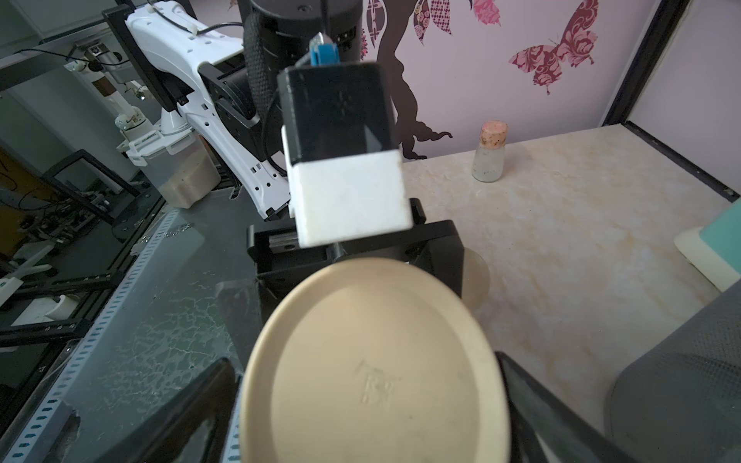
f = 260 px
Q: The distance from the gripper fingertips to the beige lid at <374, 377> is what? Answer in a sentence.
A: The straight-line distance between the gripper tips and the beige lid at <374, 377> is 15 millimeters.
